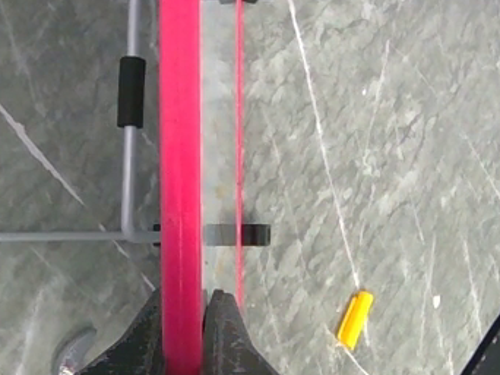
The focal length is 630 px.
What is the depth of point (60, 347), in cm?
34.2
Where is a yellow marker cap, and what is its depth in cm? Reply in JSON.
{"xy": [358, 303], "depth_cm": 45.5}
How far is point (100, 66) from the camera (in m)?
0.344
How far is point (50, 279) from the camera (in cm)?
33.7
